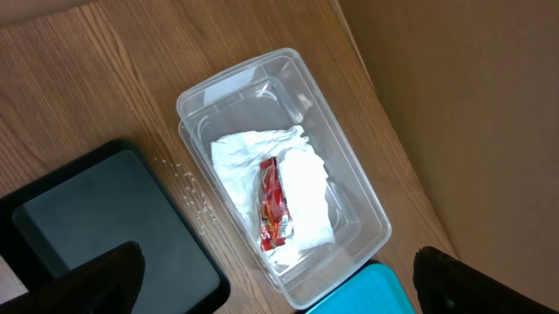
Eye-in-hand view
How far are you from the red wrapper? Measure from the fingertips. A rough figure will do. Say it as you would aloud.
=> thirty-two centimetres
